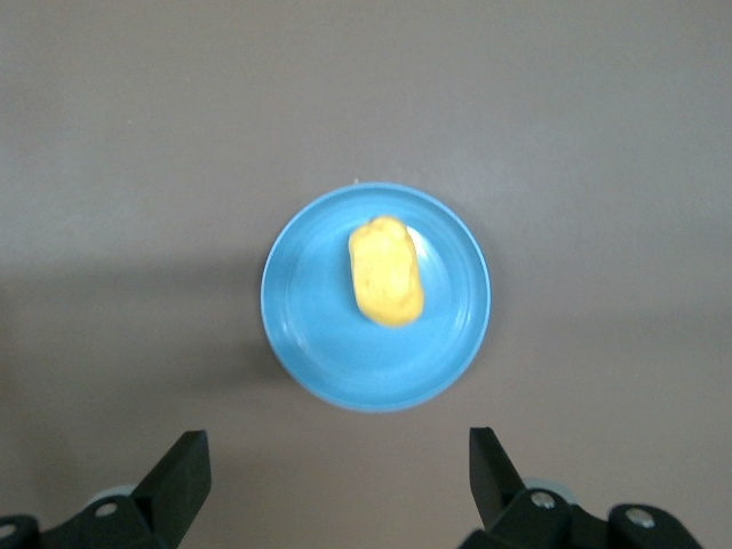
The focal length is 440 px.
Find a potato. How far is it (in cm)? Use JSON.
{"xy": [387, 271], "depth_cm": 36.0}
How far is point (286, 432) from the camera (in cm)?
42.2
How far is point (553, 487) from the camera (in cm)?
41.9
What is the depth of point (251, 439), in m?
0.423
